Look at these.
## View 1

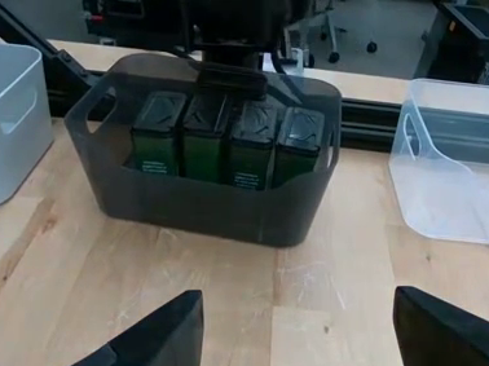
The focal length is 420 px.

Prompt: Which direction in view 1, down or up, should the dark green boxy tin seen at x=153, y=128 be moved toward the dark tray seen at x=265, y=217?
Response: down

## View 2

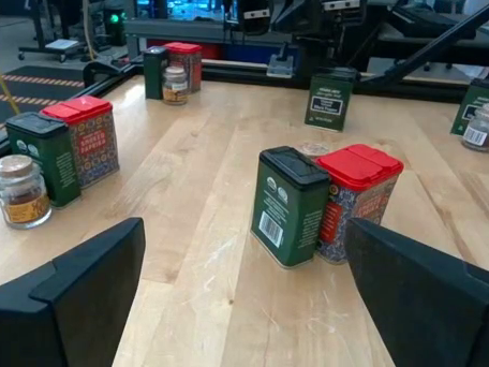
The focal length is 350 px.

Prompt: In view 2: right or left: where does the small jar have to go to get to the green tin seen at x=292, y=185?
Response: right

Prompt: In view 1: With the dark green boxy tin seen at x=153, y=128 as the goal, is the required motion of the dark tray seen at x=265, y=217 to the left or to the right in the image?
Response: left

